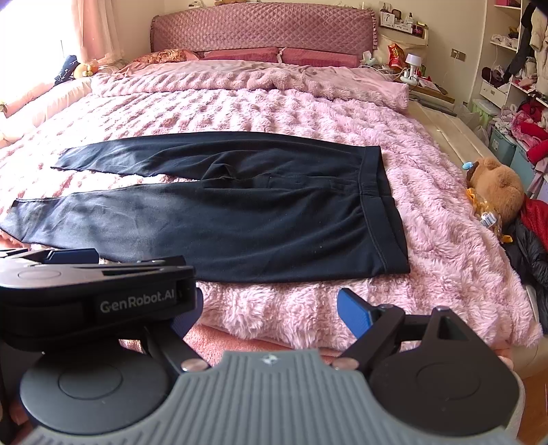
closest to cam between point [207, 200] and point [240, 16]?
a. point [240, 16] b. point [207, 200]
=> b
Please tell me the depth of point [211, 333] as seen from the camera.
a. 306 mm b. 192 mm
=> a
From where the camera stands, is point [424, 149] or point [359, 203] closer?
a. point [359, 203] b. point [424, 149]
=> a
